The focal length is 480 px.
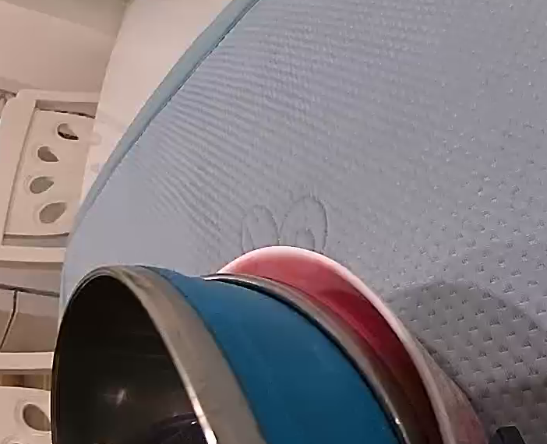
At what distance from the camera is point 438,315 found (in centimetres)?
15.3

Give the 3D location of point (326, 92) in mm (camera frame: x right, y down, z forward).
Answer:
(24, -66, 239)

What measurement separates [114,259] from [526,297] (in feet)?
1.25

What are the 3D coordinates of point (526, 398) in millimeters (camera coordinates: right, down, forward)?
(73, 50, 119)

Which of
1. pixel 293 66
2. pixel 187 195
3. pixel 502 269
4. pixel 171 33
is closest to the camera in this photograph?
pixel 502 269

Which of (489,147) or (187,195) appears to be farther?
(187,195)

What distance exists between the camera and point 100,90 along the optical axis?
3.147 feet

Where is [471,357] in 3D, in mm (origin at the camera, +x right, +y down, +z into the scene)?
(62, 42, 139)

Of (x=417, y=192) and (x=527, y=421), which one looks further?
(x=417, y=192)

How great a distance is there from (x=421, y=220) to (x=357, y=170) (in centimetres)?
4.6

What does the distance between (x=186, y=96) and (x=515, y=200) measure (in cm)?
30.9

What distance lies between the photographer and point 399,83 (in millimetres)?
198

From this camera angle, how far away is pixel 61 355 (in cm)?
13.5

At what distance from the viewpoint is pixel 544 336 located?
0.394 feet

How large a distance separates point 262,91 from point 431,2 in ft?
0.40

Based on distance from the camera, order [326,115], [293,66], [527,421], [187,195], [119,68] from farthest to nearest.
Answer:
1. [119,68]
2. [187,195]
3. [293,66]
4. [326,115]
5. [527,421]

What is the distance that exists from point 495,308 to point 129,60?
26.53 inches

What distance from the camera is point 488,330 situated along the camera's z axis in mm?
136

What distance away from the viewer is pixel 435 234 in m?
0.16

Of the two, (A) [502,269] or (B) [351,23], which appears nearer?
(A) [502,269]

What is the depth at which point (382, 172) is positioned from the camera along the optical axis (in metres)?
0.19

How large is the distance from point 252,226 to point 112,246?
0.783 ft

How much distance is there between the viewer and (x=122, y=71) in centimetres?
69.7
